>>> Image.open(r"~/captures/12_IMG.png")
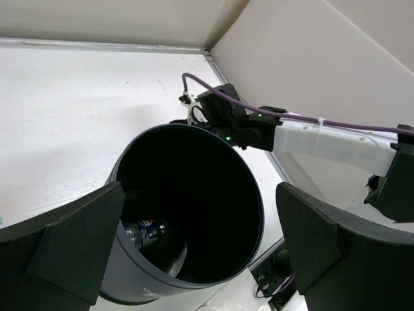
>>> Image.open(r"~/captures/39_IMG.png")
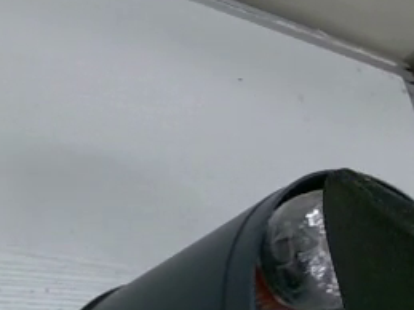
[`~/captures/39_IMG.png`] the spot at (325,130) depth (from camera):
87.3 cm
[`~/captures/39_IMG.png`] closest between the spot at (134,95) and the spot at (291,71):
The spot at (134,95)
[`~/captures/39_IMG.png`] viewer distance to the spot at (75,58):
67.2 cm
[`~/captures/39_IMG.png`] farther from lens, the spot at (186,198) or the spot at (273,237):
The spot at (186,198)
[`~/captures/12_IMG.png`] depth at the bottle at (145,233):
46.9 cm
